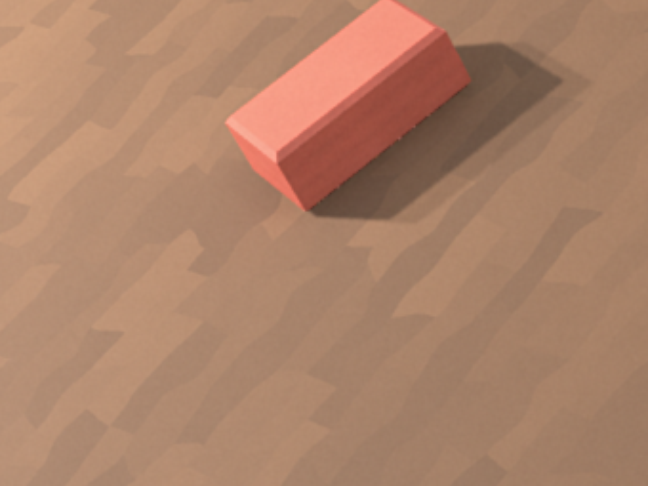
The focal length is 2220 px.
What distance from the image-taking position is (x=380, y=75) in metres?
0.481

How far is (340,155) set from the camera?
1.586 ft

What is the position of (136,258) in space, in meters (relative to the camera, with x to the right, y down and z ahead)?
(-0.042, 0.003, 0.502)

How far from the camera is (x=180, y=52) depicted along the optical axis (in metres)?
0.554

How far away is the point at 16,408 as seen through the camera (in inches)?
18.98

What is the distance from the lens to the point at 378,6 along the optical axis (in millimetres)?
499

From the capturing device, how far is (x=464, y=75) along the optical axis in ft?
1.613

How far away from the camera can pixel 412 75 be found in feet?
1.589

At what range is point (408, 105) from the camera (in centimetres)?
48.7

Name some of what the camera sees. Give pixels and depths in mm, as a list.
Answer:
- block [349,101]: 480 mm
